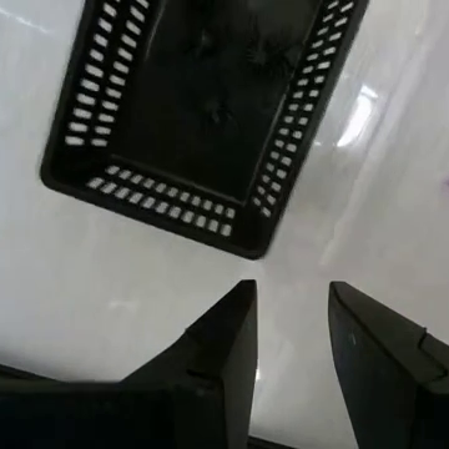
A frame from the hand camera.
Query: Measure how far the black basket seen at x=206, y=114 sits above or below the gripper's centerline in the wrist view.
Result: 0.04 m up.
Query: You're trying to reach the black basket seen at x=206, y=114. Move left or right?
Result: Left.
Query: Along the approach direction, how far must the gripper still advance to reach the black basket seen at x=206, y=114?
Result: About 0.14 m.
